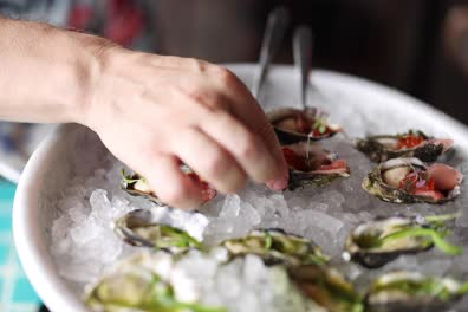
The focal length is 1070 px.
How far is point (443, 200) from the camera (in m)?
0.834
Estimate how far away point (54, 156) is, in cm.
85.9
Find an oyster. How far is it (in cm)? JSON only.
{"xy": [397, 239], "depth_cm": 78.0}
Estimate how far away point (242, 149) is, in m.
0.757
